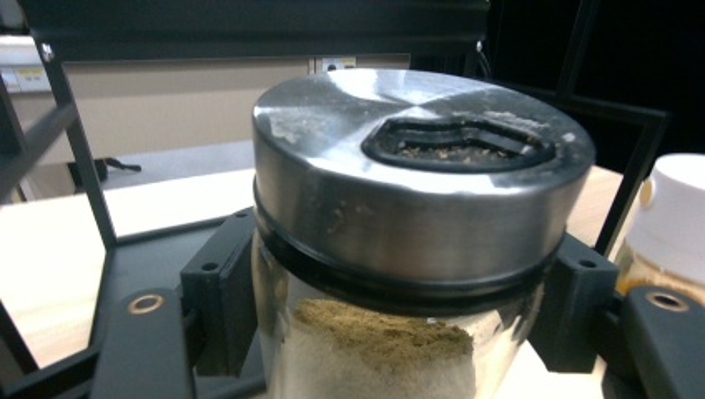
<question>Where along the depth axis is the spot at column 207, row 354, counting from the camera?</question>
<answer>roughly 7.3 centimeters</answer>
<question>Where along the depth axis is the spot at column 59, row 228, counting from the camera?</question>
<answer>roughly 35.5 centimeters</answer>
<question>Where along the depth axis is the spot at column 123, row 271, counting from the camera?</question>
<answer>roughly 27.9 centimeters</answer>
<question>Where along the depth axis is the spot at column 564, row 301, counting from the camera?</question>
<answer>roughly 7.2 centimeters</answer>
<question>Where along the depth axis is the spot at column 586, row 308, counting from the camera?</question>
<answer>roughly 7.1 centimeters</answer>
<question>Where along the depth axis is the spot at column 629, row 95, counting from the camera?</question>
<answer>roughly 95.5 centimeters</answer>
